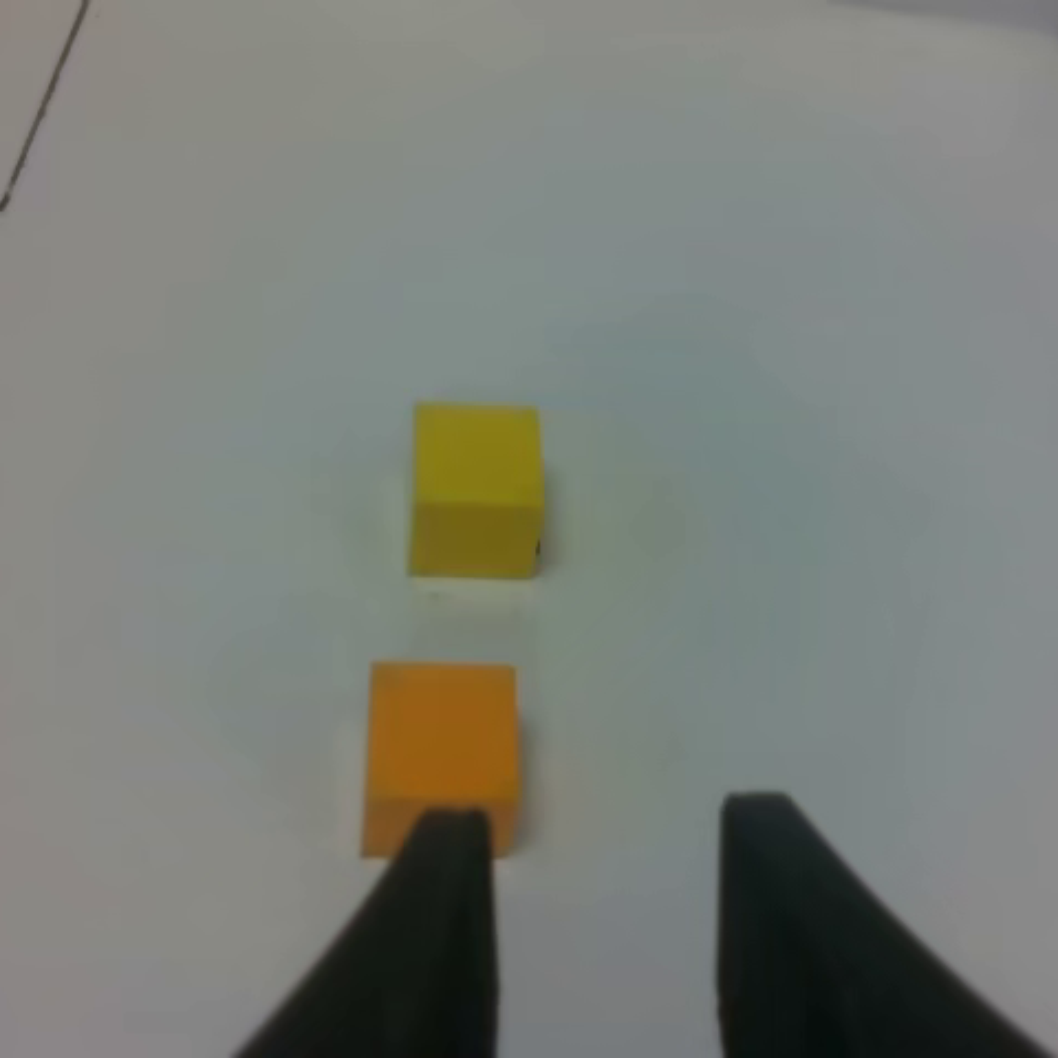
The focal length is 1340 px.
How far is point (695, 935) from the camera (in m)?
0.37
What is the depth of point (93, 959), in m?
0.34
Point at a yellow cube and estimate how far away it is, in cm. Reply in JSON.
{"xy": [474, 483], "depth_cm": 40.5}
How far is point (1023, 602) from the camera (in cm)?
46.3
